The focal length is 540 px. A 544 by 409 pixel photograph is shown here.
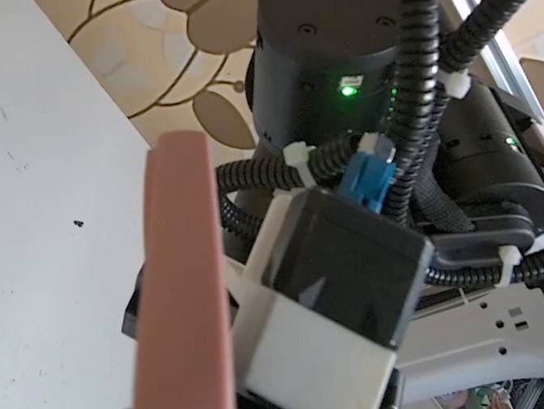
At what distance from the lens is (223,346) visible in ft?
0.23

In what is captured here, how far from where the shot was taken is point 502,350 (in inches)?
18.88

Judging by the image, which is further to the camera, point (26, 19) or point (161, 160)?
point (26, 19)

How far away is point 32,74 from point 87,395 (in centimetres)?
31.2

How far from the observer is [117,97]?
735mm

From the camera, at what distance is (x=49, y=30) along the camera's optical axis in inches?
23.44

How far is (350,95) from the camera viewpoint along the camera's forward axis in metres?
0.21

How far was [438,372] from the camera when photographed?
491 millimetres

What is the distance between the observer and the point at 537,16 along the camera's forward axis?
2.110 ft

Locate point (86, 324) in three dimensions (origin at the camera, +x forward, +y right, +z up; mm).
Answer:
(488, -173, -102)

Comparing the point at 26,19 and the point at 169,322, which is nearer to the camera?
the point at 169,322

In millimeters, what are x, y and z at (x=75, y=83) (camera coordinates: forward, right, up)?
(601, -236, 135)

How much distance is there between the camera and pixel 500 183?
270mm

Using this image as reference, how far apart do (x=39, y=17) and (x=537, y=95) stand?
603 mm

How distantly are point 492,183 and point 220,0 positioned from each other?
1.563 ft

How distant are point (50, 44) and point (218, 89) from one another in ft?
0.76

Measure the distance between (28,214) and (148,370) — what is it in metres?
0.46

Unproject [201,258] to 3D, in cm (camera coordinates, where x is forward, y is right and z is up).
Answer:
(7.6, -1.0, -0.7)

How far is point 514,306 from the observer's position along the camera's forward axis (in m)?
0.48
